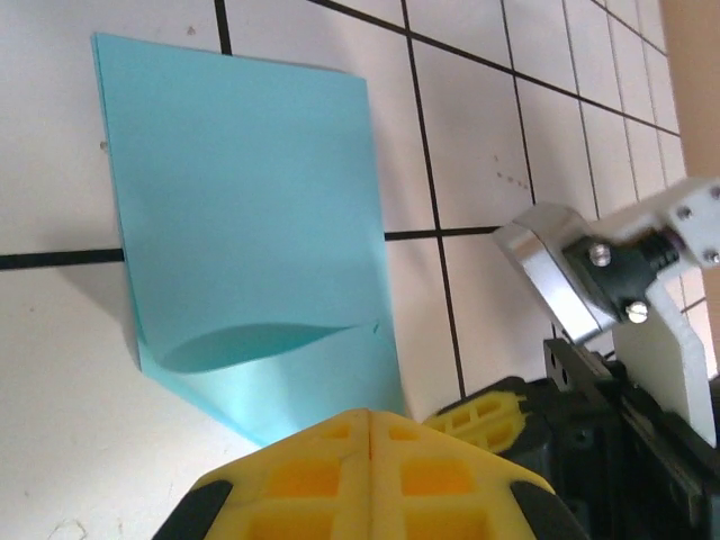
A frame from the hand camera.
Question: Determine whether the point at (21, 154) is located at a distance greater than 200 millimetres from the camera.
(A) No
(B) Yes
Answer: (A) No

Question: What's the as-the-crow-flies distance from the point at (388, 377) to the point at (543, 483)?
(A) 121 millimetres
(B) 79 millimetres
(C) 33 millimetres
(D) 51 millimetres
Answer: (A) 121 millimetres

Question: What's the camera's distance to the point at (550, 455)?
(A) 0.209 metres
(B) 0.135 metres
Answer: (B) 0.135 metres

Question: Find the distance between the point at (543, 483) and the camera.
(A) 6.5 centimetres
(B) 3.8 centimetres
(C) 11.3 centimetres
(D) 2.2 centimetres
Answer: (A) 6.5 centimetres

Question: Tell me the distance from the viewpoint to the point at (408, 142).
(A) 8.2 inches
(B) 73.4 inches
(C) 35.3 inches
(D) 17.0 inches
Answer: (A) 8.2 inches

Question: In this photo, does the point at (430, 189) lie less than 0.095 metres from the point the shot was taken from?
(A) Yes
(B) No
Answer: (B) No

